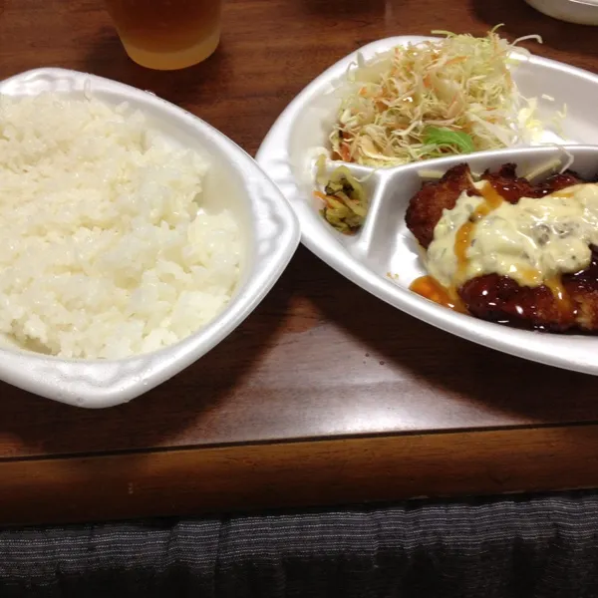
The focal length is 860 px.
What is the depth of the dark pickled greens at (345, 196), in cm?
39.9
